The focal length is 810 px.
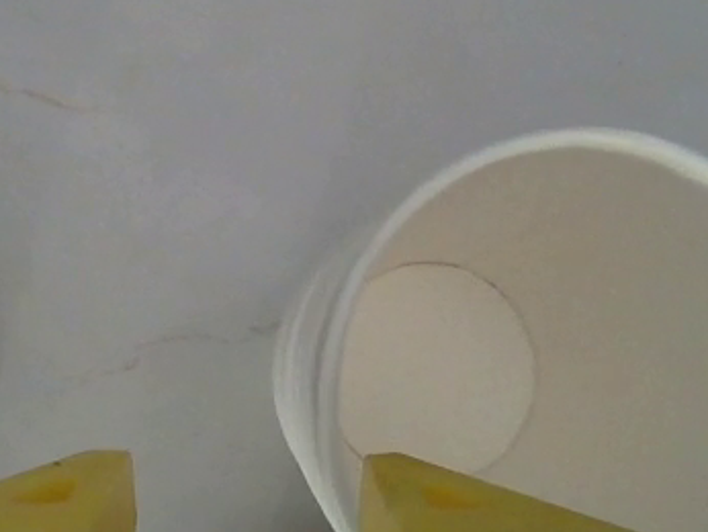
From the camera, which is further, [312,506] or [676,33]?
[676,33]

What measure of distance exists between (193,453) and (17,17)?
19.6 centimetres

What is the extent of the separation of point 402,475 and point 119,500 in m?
0.030

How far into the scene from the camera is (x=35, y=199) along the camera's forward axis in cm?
31.5

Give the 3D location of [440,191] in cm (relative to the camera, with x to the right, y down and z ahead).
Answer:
(1.6, -1.4, 15.4)

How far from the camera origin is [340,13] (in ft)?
1.137

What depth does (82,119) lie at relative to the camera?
32.1cm

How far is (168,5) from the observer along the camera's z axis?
0.332 m

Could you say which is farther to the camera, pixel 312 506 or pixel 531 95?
pixel 531 95

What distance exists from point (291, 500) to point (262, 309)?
75 millimetres

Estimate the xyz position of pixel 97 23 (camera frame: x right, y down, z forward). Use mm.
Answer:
(-109, -103, 325)

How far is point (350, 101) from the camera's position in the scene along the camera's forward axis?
0.344 m

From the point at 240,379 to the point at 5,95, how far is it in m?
0.153

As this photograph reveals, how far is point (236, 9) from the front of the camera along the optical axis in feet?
1.108

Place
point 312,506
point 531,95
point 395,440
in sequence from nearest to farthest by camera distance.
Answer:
point 395,440 → point 312,506 → point 531,95

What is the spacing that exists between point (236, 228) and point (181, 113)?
0.054 meters

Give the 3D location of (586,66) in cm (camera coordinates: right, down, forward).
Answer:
(10.1, -8.9, 36.6)

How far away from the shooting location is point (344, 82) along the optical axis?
344 mm

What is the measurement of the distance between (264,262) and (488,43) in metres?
0.138

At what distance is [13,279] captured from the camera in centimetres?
31.0

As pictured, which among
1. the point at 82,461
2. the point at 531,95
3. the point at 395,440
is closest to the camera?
the point at 82,461

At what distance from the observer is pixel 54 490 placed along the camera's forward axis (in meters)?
0.078

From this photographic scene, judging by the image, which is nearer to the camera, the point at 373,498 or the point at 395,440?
the point at 373,498
